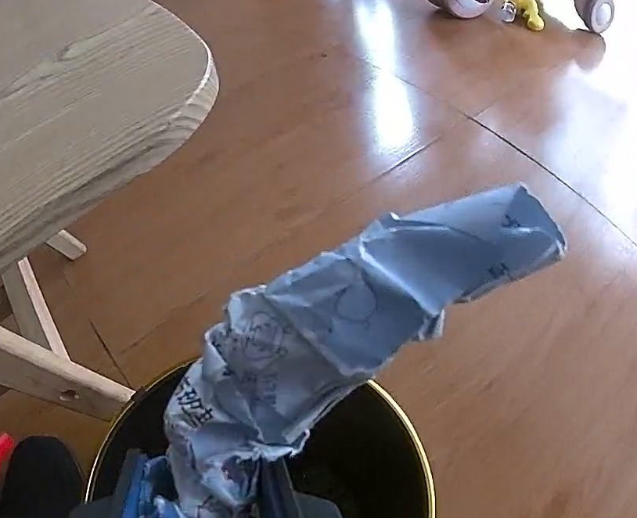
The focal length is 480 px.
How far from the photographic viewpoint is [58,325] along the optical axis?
674 mm

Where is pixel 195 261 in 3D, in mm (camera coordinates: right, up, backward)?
(-190, -3, -731)

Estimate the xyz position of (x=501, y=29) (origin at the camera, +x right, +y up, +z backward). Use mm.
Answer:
(552, 666, -1201)

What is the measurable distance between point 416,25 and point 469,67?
0.784 feet

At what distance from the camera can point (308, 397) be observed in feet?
0.33

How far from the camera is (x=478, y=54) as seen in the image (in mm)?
1096

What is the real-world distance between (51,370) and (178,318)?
31.8cm

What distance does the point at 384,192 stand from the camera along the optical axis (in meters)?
0.80

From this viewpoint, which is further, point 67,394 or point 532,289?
point 532,289

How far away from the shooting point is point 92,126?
8.82 inches

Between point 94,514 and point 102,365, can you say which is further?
point 102,365

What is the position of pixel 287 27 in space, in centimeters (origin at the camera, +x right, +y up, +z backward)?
(-5.0, 63.3, -120.9)

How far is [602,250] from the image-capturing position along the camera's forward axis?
725 millimetres

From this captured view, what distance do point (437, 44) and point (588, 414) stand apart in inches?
36.32

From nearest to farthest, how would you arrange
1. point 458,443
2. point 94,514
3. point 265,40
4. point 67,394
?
point 94,514
point 67,394
point 458,443
point 265,40

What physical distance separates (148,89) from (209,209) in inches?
22.32

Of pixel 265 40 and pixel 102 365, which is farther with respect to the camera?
pixel 265 40

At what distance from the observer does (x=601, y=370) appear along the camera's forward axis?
0.60 meters

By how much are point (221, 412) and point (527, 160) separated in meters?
0.90

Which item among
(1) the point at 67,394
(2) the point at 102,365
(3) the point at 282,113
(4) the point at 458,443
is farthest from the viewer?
(3) the point at 282,113

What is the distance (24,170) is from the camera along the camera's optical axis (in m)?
0.21

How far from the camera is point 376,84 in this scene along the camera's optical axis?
100.7 centimetres

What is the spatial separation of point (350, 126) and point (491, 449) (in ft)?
2.06
